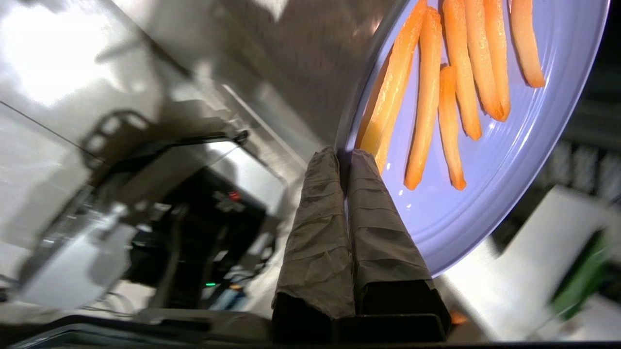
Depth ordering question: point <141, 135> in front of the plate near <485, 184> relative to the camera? No
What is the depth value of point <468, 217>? 8.9 inches
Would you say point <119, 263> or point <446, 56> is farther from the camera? Point <119, 263>
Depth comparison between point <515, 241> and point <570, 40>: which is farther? Point <515, 241>
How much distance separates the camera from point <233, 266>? 41.4 inches
